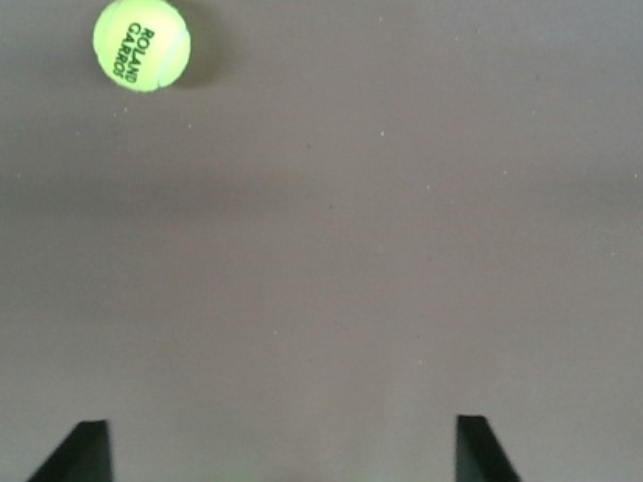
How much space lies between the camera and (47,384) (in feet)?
2.027

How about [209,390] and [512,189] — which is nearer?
[512,189]

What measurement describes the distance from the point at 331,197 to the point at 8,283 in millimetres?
314

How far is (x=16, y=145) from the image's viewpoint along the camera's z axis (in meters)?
0.509

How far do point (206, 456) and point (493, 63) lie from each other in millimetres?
488

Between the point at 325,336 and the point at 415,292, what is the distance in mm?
97

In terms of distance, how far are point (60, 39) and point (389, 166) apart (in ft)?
0.934

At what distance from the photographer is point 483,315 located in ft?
1.877

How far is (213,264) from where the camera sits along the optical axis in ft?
1.818

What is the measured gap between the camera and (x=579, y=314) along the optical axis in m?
0.569

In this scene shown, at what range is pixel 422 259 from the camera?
0.548m

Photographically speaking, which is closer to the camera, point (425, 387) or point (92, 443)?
point (92, 443)

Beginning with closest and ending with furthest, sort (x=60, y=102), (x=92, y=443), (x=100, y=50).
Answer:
(x=92, y=443)
(x=100, y=50)
(x=60, y=102)

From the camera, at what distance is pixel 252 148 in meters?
0.506

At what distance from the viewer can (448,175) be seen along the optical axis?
1.679ft

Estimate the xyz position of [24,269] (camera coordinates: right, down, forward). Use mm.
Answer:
(-275, 26, 561)

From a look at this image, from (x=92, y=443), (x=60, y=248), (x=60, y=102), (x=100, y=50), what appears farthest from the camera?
(x=60, y=248)

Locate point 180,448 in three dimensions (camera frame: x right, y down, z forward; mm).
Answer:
(-149, 219, 652)

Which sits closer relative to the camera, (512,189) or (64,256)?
(512,189)

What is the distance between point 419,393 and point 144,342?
27.6 cm

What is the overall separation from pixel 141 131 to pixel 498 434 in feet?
1.518

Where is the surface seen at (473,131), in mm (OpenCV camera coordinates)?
(126, -91, 495)

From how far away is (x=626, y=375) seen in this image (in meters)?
0.598
